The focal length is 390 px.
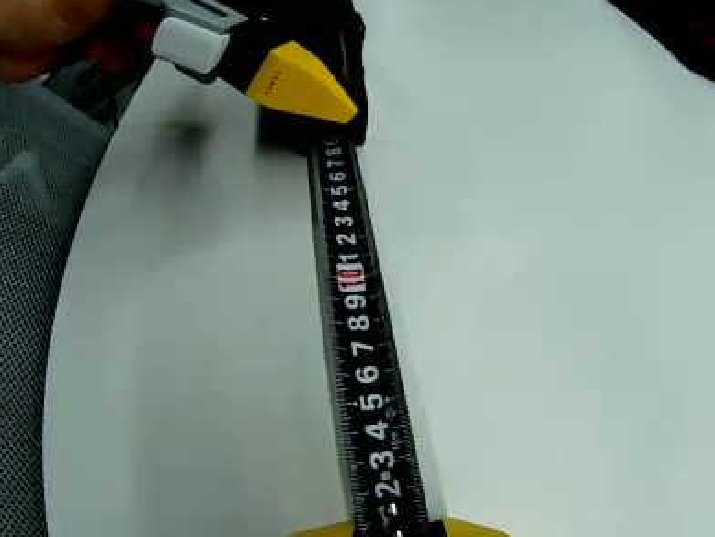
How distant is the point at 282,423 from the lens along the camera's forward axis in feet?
0.451

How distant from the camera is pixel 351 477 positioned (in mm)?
103

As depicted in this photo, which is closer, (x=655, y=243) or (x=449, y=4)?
(x=655, y=243)

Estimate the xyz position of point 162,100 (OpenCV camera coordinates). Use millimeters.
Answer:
(-177, -157, 299)

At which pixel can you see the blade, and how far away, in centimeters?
[363,377], 12.1 centimeters

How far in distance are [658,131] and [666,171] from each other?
43 millimetres

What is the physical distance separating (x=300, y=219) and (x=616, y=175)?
171mm

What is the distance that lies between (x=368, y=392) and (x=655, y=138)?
0.238m

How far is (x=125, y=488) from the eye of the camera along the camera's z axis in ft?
0.427

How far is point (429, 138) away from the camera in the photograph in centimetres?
20.8

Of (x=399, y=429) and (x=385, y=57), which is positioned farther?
(x=385, y=57)

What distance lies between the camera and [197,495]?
4.96 inches

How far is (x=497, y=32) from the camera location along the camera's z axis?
0.271 m

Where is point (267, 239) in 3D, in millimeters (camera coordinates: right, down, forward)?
(-44, -14, 185)

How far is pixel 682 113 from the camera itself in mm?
203

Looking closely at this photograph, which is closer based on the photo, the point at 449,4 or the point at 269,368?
the point at 269,368

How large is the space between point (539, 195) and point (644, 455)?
0.129 metres

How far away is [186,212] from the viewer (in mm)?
207
